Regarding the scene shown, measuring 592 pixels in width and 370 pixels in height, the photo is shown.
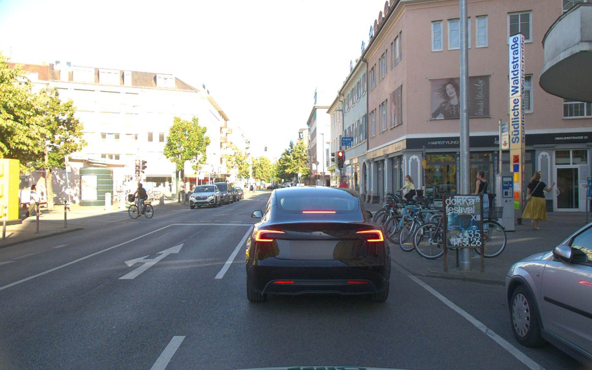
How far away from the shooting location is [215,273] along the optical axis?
28.0 ft

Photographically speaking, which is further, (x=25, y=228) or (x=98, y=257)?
(x=25, y=228)

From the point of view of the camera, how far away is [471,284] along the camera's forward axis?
755cm

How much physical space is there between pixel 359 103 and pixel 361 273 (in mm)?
39446

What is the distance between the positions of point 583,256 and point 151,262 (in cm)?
776

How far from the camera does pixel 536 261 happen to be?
15.8ft

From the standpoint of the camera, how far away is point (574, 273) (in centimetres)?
404

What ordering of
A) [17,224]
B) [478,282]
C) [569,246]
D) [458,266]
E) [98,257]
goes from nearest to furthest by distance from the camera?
[569,246]
[478,282]
[458,266]
[98,257]
[17,224]

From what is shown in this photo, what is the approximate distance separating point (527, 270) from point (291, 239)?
250 cm

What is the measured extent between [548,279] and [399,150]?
82.7 feet

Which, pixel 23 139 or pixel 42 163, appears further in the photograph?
pixel 42 163

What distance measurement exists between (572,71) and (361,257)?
7.58 m

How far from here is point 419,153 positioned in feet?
89.2

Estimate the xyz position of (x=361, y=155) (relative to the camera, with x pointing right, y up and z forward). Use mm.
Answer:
(5250, 2203, 43325)

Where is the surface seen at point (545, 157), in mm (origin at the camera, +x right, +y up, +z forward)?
(12370, 1197, 25156)

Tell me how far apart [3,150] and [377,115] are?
23.9m

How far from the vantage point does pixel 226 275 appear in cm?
837

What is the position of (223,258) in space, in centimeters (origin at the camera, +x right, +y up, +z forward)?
(-162, -152, 1043)

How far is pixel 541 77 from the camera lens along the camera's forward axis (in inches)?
433

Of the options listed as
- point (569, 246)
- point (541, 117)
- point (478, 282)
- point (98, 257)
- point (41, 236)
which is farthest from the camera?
point (541, 117)

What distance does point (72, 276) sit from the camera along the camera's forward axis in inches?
333

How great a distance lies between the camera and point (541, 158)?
25239 millimetres

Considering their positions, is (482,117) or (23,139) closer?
(23,139)
